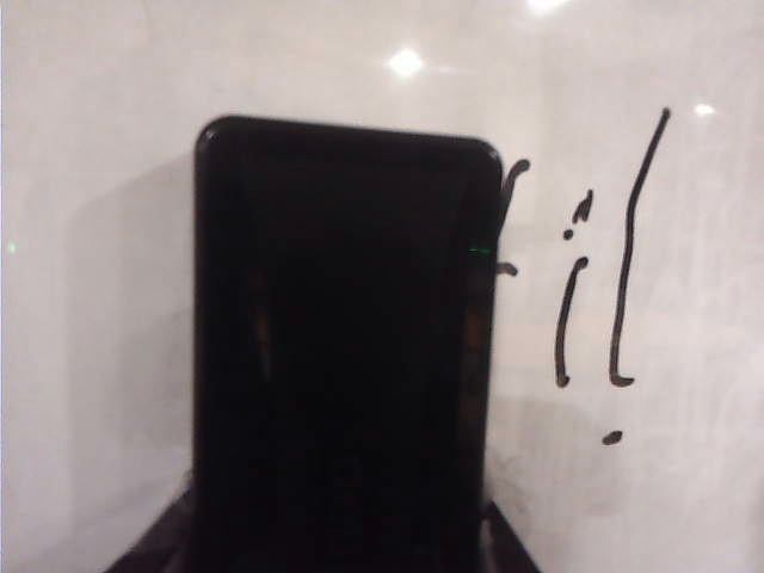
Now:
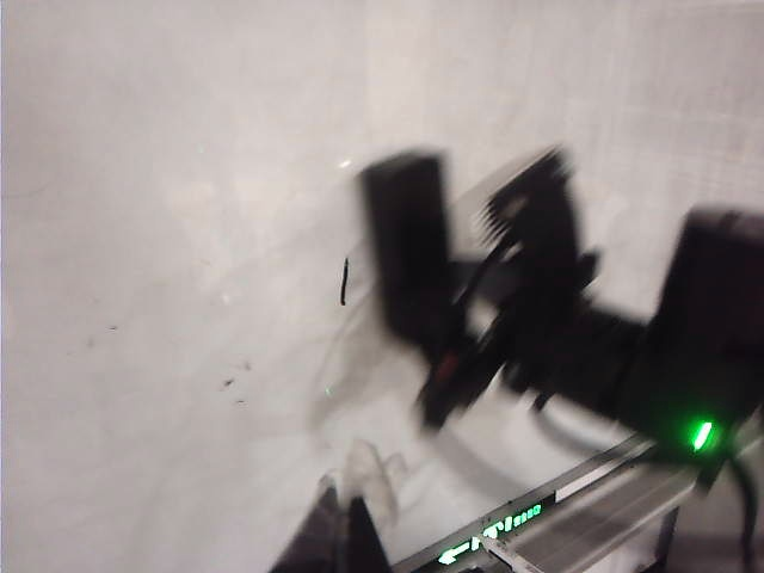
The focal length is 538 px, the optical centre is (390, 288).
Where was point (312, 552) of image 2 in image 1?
on the gripper
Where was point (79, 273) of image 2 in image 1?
out of view
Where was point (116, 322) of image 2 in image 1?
out of view
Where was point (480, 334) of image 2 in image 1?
out of view
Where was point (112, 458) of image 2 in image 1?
out of view
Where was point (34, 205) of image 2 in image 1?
out of view
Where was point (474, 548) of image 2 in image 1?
out of view
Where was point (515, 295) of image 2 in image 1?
out of view
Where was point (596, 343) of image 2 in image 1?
moved
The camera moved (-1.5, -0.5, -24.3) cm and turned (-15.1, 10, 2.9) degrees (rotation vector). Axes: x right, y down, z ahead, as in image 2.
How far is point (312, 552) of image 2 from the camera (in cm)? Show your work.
Match in image 1: it moves with the camera, so can't triangulate
Depth by eye ≈ 18.7 cm
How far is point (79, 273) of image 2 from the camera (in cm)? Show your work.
Match in image 1: out of view, so can't triangulate
Depth by eye ≈ 26.2 cm
